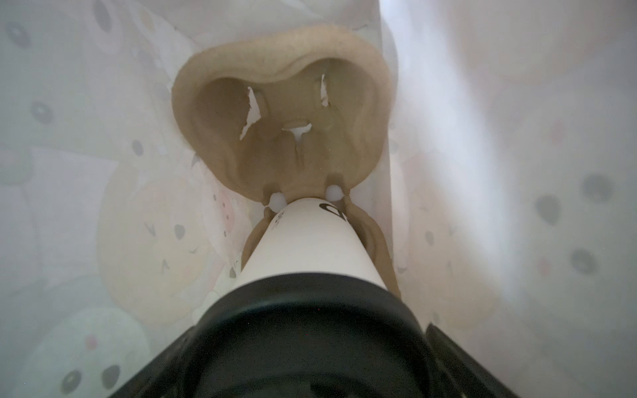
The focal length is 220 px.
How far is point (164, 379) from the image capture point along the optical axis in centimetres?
6.9

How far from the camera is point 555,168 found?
17.4cm

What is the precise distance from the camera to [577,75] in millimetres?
155

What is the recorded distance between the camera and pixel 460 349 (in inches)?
3.02

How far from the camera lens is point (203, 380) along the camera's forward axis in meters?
0.060

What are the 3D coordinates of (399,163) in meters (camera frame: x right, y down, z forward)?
(0.070, -0.035, 0.178)

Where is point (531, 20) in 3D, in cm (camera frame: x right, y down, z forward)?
(14.4, -11.7, 14.7)

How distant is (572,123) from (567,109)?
11mm

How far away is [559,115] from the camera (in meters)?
0.163

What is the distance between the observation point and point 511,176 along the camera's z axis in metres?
0.177

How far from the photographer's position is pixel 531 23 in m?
0.147

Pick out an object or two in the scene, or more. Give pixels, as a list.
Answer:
- brown pulp carrier (282, 103)
- takeout coffee (303, 241)
- black lid (310, 344)
